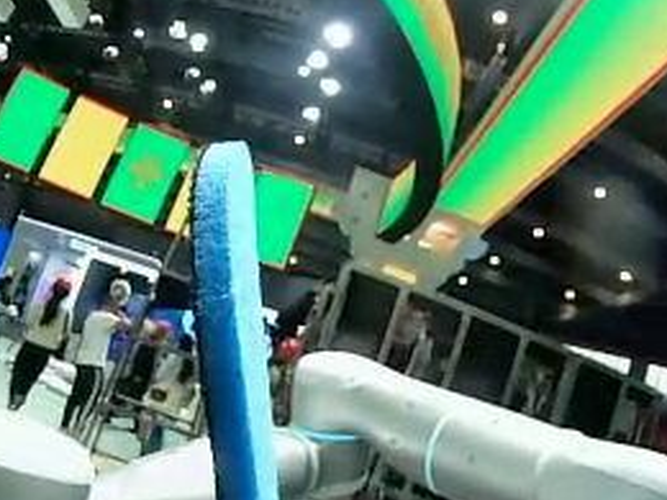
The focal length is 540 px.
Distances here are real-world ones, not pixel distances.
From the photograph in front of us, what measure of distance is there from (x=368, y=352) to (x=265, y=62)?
479.6 centimetres

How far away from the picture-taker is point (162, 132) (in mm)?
7198

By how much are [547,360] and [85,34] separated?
6601 millimetres

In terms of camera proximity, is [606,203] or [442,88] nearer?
[442,88]

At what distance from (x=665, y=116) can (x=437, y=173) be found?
8.692 feet

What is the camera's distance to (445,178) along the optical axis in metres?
6.41

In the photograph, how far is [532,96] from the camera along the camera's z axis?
15.855ft

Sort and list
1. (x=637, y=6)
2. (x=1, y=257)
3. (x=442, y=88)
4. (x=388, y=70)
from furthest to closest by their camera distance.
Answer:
(x=1, y=257), (x=388, y=70), (x=442, y=88), (x=637, y=6)

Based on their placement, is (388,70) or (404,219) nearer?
(388,70)

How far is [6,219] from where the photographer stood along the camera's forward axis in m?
6.61

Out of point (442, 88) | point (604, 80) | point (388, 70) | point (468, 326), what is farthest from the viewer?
point (388, 70)

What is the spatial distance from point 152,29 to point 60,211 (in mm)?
2769

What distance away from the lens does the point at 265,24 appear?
5.63 meters

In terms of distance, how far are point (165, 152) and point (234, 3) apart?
251.9 cm

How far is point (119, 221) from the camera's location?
6.98 m

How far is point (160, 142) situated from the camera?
718.0cm

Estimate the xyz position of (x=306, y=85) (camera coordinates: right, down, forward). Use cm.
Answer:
(-29.4, -200.4, 637.6)

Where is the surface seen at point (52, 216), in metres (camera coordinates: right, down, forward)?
(-3.804, -0.627, 6.800)

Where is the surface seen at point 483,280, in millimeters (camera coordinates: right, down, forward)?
(2061, 364, 7313)

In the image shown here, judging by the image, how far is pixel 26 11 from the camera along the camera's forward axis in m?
5.86

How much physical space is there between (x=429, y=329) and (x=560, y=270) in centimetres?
554.3

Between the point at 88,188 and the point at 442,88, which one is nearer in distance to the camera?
the point at 442,88

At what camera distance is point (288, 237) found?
23.048 feet
